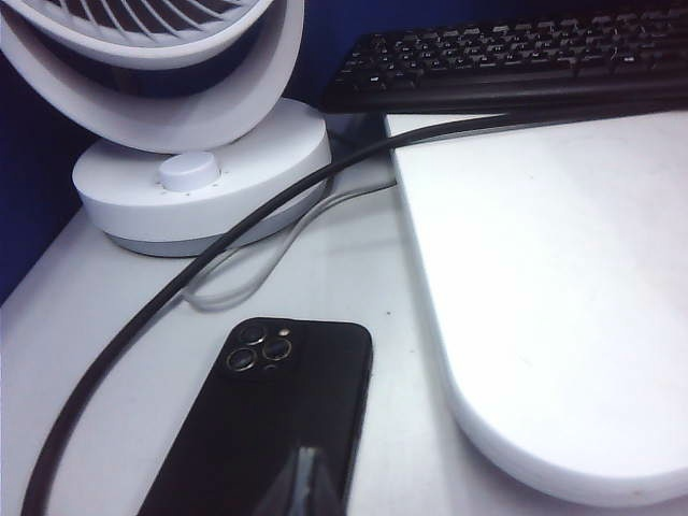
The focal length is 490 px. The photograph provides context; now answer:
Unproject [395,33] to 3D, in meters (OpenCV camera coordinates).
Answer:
(0.041, -0.221, 0.481)

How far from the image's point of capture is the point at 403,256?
33.6 cm

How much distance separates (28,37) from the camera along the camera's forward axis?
0.304 metres

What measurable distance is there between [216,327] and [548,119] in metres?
0.270

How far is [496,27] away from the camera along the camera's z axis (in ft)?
1.465

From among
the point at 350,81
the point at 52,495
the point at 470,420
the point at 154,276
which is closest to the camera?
the point at 470,420

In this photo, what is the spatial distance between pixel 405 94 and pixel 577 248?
0.679ft

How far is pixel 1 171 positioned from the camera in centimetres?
35.4

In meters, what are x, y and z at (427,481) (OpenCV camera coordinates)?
(0.032, 0.094, 0.209)

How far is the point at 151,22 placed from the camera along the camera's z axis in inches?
11.30

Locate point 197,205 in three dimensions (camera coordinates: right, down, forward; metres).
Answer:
(-0.108, -0.037, 0.339)

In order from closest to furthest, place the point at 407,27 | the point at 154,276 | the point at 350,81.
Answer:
the point at 154,276 < the point at 350,81 < the point at 407,27

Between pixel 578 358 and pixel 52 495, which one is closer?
pixel 578 358

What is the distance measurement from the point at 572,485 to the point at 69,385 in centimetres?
25.9

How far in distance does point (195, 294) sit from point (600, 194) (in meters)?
0.258

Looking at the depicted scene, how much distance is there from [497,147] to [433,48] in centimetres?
15.4

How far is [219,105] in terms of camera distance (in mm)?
374

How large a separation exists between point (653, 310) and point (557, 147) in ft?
0.497

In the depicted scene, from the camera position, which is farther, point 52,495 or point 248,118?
point 248,118

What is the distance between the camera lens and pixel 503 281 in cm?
22.3

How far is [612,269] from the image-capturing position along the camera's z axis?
0.729ft

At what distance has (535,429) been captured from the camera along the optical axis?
16.5cm

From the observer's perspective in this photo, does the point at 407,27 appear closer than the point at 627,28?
No
